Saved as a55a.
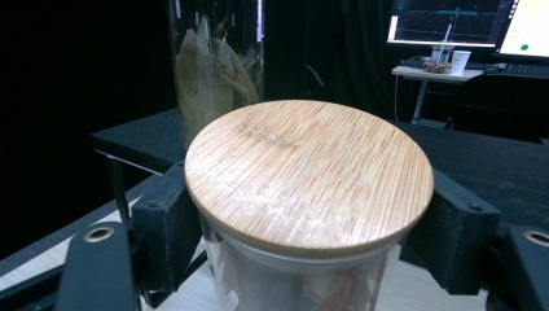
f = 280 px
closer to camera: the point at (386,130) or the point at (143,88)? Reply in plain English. It's the point at (386,130).
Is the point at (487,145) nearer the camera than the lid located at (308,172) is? no
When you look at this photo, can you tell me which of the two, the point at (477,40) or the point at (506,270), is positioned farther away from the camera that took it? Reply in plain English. the point at (477,40)
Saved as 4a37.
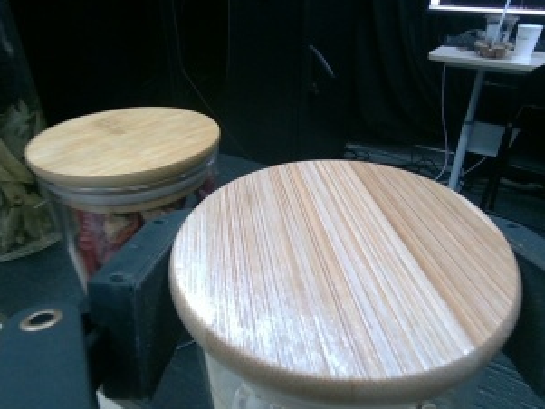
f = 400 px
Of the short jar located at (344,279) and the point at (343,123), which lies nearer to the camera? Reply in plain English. The short jar located at (344,279) is nearer the lens.
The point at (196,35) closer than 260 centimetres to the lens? yes
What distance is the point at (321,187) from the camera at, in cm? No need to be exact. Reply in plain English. The camera is 8 centimetres from the point at (321,187).
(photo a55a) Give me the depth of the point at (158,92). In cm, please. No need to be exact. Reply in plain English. I'd say 140 centimetres.
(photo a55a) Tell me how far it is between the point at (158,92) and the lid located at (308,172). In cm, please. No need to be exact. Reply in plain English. They're about 150 centimetres apart.
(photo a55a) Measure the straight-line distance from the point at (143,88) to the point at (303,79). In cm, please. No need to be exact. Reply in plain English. About 84 centimetres.
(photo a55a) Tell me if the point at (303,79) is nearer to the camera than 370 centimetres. yes
